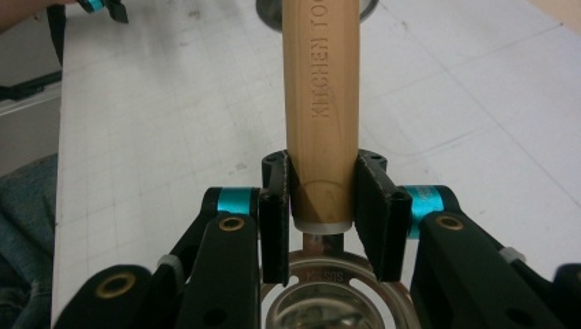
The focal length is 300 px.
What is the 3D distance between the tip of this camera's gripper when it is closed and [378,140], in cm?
15.2

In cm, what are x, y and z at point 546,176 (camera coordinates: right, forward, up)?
(18.7, 21.6, -0.9)

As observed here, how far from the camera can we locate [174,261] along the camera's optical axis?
6.7cm

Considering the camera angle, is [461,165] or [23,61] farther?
[23,61]

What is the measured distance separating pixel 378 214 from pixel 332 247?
1.15 inches

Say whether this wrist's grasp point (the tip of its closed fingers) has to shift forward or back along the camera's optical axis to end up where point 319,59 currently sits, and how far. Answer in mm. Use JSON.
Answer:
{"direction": "back", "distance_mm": 19}

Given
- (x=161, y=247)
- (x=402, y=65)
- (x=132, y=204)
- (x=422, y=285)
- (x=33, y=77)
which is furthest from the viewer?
(x=33, y=77)

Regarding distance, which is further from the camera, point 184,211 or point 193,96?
point 193,96

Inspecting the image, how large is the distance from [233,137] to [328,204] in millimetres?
183

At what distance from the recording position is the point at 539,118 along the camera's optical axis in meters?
0.24

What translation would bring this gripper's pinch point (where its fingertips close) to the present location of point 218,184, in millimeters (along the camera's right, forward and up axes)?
(-68, 133, -10)

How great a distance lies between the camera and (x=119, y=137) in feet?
0.94

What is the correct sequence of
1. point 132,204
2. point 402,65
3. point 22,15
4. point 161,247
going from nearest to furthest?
point 161,247 → point 132,204 → point 402,65 → point 22,15

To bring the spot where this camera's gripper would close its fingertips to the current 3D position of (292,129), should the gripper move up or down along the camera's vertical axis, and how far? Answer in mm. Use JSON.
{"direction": "up", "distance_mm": 18}

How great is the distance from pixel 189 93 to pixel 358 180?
9.85 inches

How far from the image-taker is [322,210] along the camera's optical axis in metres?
0.10

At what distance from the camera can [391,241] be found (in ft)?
0.26

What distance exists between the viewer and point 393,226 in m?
0.08

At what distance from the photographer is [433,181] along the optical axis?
0.22m

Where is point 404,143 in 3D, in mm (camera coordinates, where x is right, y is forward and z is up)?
(94, 244, 17)

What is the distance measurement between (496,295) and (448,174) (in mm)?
197

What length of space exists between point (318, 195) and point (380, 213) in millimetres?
26

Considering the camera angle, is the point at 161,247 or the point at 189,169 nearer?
the point at 161,247

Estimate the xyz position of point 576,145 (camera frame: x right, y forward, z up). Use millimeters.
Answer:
(217, 225, 14)

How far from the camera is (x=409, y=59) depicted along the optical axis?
0.29 metres

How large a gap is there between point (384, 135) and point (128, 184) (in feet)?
0.73

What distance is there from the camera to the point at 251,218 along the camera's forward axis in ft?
0.23
